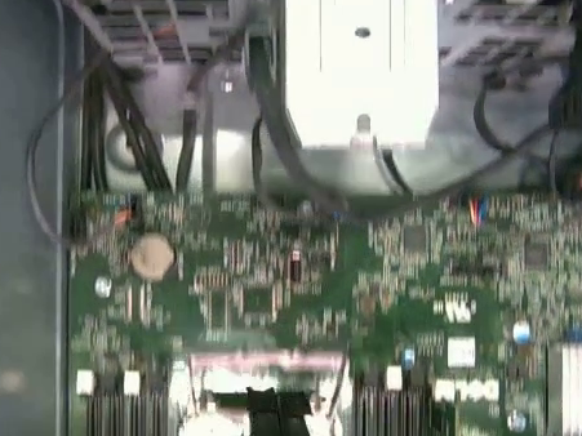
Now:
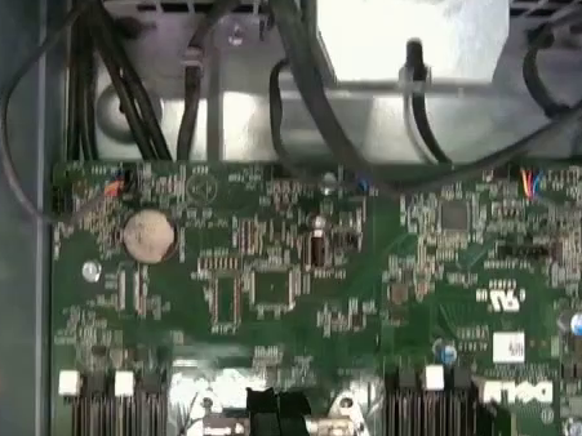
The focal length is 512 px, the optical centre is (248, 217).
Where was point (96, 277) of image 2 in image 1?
[107, 293]
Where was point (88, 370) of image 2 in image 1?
[100, 371]
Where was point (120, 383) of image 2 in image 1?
[128, 382]
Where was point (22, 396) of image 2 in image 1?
[45, 393]
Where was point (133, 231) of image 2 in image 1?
[139, 252]
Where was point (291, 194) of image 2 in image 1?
[274, 220]
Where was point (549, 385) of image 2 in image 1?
[495, 383]
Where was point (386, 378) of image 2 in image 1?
[355, 378]
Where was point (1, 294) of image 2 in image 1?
[30, 308]
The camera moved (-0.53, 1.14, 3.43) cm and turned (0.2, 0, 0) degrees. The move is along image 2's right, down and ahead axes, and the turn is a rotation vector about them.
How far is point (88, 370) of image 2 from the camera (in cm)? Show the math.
Same point in image 1: (100, 371)
Lens distortion: small
With the camera's turn undone = (100, 371) rotated by (-0.2, 0, 0) degrees = (100, 373)
Disparity in x = 100 - 88 = 12 px
Pixels from centre = 100 - 248 = -148 px
Depth = (focal length * move right - pixels from centre * move ahead) / disparity = (512 * (-0.53) - (-148) * 3.43) / 12 = (-271.36 - (-507.64)) / 12 = 236.28 / 12 = 19.7 cm
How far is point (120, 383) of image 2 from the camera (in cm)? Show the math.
Same point in image 1: (128, 382)
Lens distortion: small
With the camera's turn undone = (128, 382) rotated by (-0.2, 0, 0) degrees = (128, 384)
Disparity in x = 128 - 120 = 8 px, too small to triangulate
Depth: about 18.8 cm
